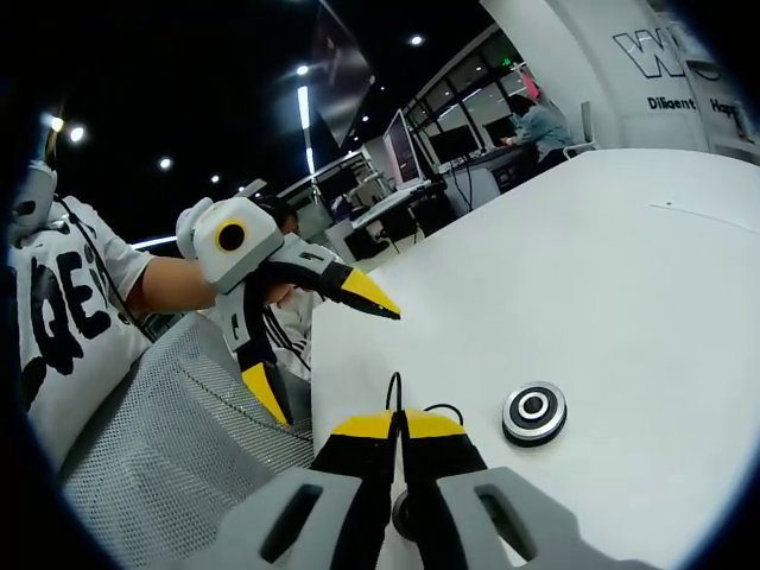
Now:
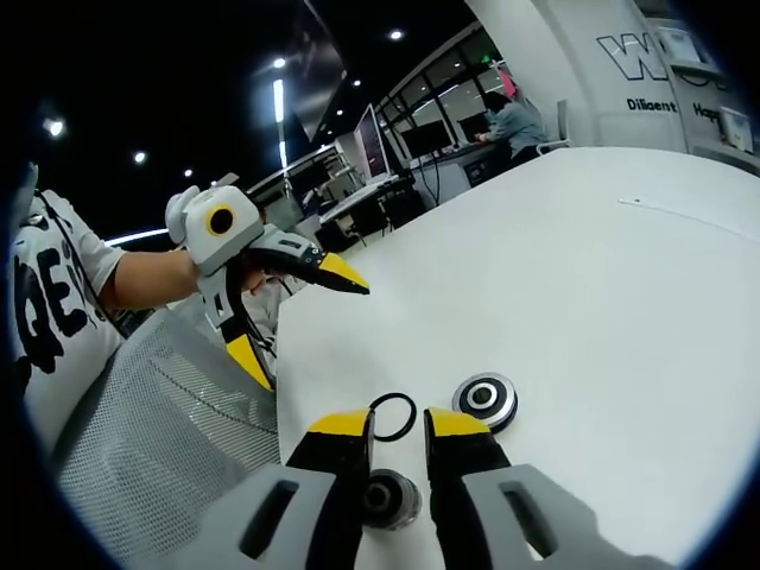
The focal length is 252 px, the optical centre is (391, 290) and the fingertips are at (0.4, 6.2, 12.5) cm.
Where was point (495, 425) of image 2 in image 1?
[544, 436]
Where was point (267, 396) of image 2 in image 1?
[296, 404]
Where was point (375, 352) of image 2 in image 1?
[413, 362]
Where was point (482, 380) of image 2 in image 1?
[533, 389]
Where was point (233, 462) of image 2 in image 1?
[262, 467]
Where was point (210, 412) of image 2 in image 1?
[238, 416]
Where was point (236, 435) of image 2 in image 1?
[264, 440]
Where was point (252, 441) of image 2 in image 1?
[281, 446]
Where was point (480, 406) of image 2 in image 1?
[531, 416]
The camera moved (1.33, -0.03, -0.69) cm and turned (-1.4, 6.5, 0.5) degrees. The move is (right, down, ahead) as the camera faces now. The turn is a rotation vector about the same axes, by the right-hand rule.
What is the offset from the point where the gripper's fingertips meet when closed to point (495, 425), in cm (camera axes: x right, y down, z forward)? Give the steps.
Same point in image 1: (544, 436)
Lens distortion: too large to triangulate
Estimated depth ≈ 12.4 cm
Right of the camera ≈ 6.1 cm
Down from the camera ≈ 7.9 cm
Offset = (right, down, depth) − fingertips = (6.1, 7.9, 12.4) − (0.4, 6.2, 12.5) = (5.7, 1.7, -0.1) cm
Between the fingers? no
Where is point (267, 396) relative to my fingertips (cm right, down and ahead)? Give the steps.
Same point in image 1: (296, 404)
Lens distortion: too large to triangulate
Estimated depth ≈ 27.3 cm
Right of the camera ≈ -15.8 cm
Down from the camera ≈ 13.4 cm
Offset = (right, down, depth) − fingertips = (-15.8, 13.4, 27.3) − (0.4, 6.2, 12.5) = (-16.2, 7.2, 14.8) cm
Between the fingers? no
